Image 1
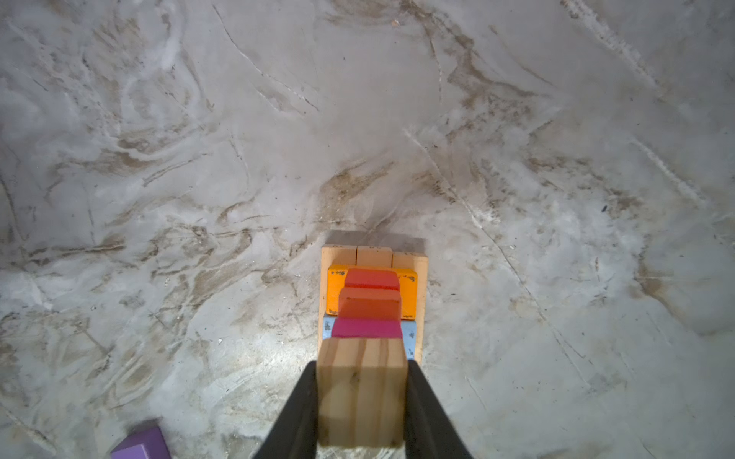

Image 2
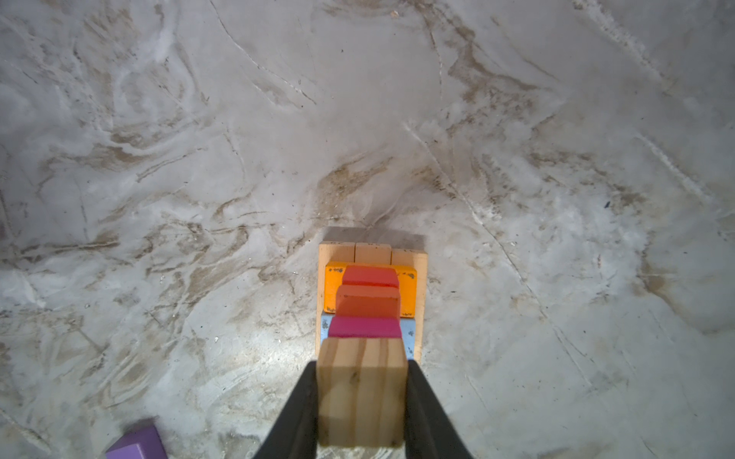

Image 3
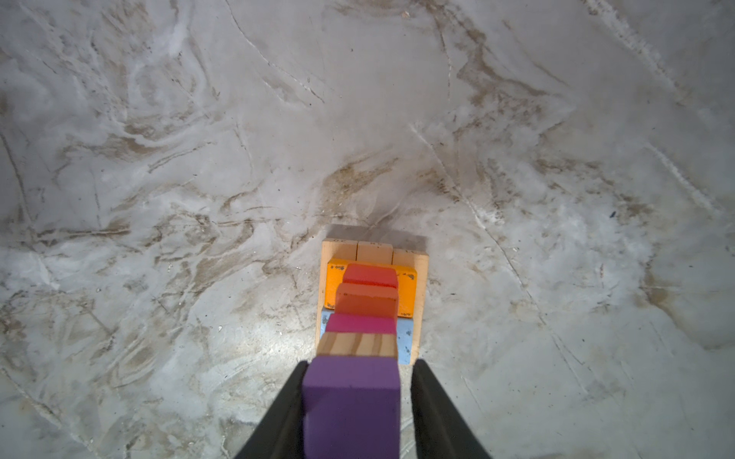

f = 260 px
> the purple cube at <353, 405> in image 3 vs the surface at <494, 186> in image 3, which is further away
The surface at <494, 186> in image 3 is farther.
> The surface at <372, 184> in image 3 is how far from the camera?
I'd estimate 7.4 in.
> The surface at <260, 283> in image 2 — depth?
About 7.6 in.
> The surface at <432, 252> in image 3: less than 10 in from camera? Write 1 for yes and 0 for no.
1
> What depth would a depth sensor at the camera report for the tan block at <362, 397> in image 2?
Maybe 3.2 in.
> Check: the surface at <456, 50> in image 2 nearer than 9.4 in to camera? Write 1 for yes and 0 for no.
1
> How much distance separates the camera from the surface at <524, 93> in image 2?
About 7.0 in.
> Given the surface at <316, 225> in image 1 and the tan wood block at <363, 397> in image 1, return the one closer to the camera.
The tan wood block at <363, 397> in image 1 is closer.
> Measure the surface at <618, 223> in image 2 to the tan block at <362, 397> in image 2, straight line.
Around 8.4 in.
